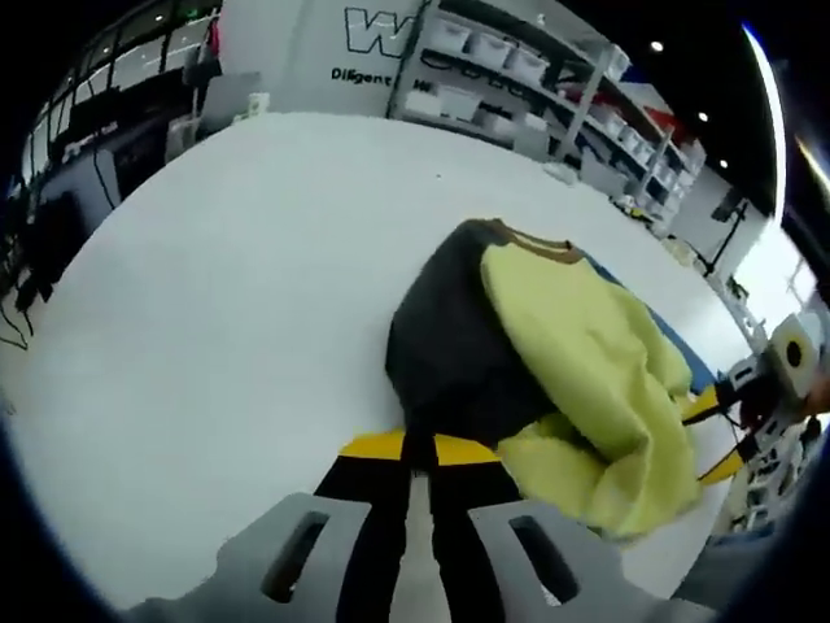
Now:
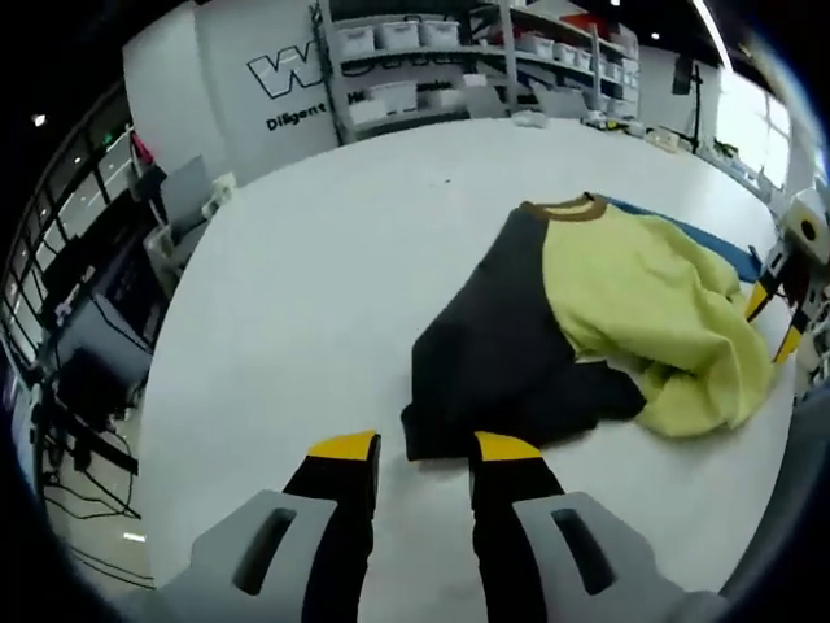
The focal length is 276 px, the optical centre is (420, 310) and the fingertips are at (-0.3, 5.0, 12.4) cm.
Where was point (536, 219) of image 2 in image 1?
[496, 235]
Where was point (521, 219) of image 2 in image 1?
[481, 229]
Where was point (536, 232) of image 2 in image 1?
[485, 243]
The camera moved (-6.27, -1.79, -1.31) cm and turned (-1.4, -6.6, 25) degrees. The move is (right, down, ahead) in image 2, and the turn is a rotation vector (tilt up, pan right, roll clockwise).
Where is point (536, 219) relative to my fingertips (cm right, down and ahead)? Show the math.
In image 1: (496, 235)
Lens distortion: too large to triangulate
Depth ≈ 28.2 cm
Right of the camera ≈ 13.2 cm
Down from the camera ≈ -10.3 cm
From the fingertips = (right, down, depth) − fingertips = (13.2, -10.3, 28.2) − (-0.3, 5.0, 12.4) = (13.5, -15.3, 15.8) cm
Between the fingers? no
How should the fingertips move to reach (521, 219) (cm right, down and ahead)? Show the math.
In image 1: (481, 229)
Lens distortion: too large to triangulate
Depth ≈ 28.3 cm
Right of the camera ≈ 11.4 cm
Down from the camera ≈ -10.2 cm
From the fingertips = (right, down, depth) − fingertips = (11.4, -10.2, 28.3) − (-0.3, 5.0, 12.4) = (11.7, -15.2, 15.9) cm
Between the fingers? no
